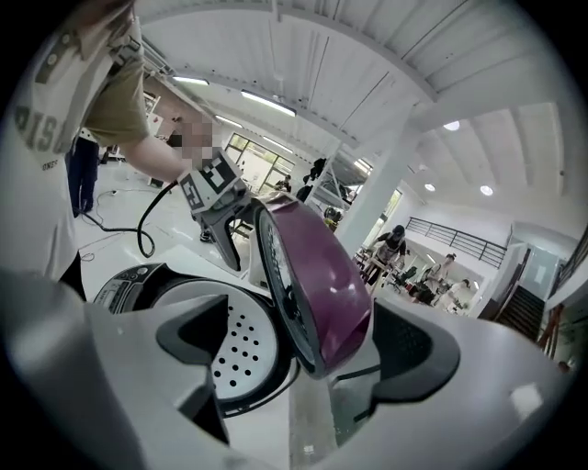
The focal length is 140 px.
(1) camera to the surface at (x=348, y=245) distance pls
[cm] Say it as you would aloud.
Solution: one hundred thirty centimetres
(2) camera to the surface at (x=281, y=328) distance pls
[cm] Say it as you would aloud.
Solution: twenty-six centimetres
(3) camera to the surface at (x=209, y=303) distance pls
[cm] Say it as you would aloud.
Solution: six centimetres
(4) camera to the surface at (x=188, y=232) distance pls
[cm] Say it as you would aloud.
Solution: one hundred eighty-three centimetres
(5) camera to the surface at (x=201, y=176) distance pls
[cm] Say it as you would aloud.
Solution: sixteen centimetres
